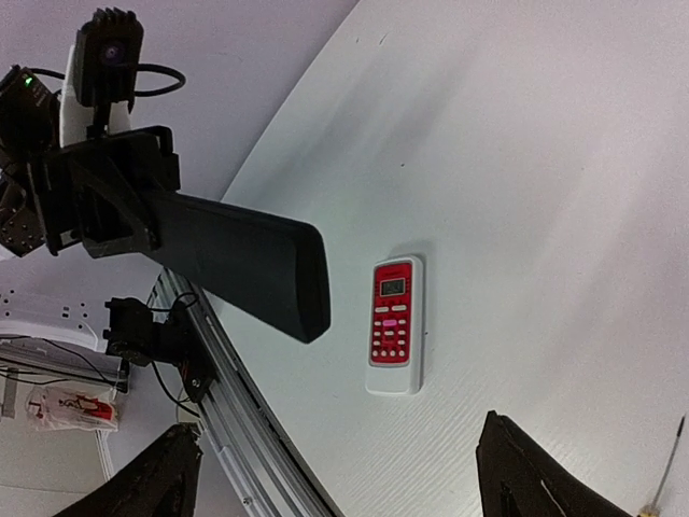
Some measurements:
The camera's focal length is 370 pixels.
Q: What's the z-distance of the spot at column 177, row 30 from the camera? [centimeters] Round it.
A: 49
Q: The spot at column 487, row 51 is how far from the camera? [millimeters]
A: 381
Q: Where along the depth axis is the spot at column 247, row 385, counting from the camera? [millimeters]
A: 471
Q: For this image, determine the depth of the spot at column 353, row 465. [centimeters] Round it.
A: 34
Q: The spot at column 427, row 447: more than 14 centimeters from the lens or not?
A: Yes
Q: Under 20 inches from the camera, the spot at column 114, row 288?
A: No
